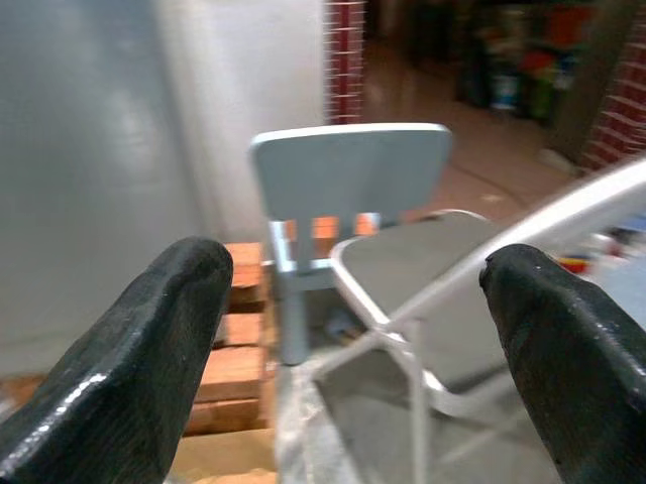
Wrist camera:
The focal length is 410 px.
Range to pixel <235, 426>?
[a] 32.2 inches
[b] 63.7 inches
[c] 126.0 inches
a

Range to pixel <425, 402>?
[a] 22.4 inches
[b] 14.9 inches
a

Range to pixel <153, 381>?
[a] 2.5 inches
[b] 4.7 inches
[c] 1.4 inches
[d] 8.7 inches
a

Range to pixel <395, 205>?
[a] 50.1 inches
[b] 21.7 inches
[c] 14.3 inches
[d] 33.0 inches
d

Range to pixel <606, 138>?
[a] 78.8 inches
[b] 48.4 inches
b

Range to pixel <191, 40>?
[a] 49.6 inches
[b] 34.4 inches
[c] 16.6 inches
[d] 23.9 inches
b

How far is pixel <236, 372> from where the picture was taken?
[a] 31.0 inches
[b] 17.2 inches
a

